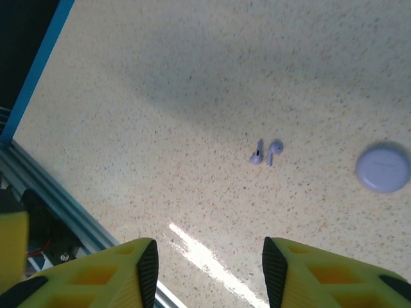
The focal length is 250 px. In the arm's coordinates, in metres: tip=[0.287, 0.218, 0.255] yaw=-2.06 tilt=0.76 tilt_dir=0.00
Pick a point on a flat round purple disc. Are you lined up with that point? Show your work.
Flat round purple disc: pixel (384, 168)
Spot straight below the gripper: (290, 217)
Offset right in the picture: about 0.101 m
Offset up in the picture: about 0.053 m
Picture right, in the arm's axes = (cos(yaw), sin(yaw)) = (cos(-2.06), sin(-2.06)) = (-0.470, -0.883)
Picture up, in the arm's axes = (-sin(yaw), cos(yaw)) = (0.883, -0.470)
Move = offset right * picture right + offset up * picture up = 0.101 * (-0.470, -0.883) + 0.053 * (0.883, -0.470) = (-0.001, -0.114) m
Goal = tip + move = (0.287, 0.218) + (-0.001, -0.114) = (0.286, 0.104) m
Distance to move = sqrt((-0.001)^2 + (-0.114)^2) = 0.114 m
Lined up (within 0.02 m)? 0.114 >= 0.02, so no
